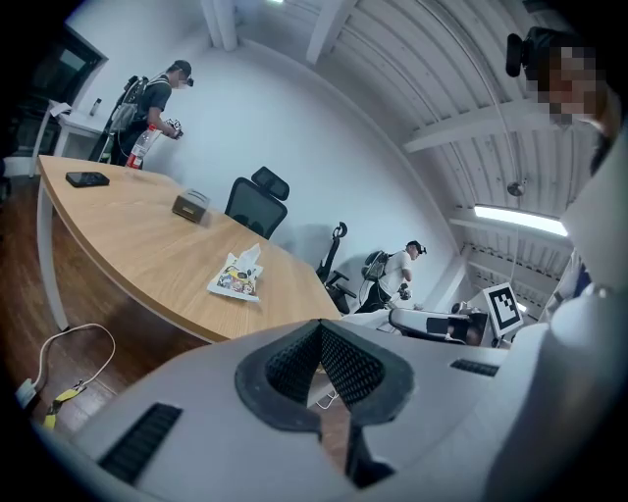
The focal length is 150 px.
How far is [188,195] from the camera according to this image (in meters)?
0.464

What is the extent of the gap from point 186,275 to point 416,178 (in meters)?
2.738

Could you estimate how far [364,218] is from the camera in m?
1.931

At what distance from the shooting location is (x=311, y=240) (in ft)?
5.996

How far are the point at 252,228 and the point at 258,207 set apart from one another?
0.613ft

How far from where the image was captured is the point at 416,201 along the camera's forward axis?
2.070 metres

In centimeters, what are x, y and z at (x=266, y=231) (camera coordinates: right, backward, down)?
(-43.1, -126.3, -14.8)

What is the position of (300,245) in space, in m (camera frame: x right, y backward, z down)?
(-0.178, -1.804, -0.037)

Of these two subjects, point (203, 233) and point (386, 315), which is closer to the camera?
point (386, 315)

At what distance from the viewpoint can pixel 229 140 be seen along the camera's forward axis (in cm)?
125.7

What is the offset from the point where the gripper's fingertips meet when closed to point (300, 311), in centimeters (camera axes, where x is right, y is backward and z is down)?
(-5.3, -32.3, 14.0)

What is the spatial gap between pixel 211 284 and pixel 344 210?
1769 mm

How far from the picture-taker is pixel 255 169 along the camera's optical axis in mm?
1434

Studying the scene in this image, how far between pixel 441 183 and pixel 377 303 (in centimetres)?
228.2

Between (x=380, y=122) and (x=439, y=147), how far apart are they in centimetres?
97.9

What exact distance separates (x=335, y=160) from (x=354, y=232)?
3.156ft

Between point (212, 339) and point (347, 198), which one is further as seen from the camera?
point (347, 198)

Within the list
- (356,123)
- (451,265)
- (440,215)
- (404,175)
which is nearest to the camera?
(356,123)

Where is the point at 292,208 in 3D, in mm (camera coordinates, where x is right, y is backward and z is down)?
(-259, -1668, -467)

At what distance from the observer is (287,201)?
162.9 cm

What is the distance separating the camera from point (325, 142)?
1.532 meters

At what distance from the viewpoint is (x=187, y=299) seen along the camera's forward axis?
211 millimetres

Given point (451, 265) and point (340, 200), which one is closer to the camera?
point (340, 200)

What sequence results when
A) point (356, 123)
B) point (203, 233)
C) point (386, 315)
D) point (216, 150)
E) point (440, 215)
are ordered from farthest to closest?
point (440, 215)
point (356, 123)
point (216, 150)
point (203, 233)
point (386, 315)

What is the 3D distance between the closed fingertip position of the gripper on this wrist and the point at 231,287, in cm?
27.0

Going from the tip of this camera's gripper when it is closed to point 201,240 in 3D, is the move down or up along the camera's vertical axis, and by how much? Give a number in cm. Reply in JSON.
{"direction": "up", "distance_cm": 7.9}

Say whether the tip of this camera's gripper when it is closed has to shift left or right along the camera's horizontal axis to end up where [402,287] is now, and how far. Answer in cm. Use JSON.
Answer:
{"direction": "right", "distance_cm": 106.2}
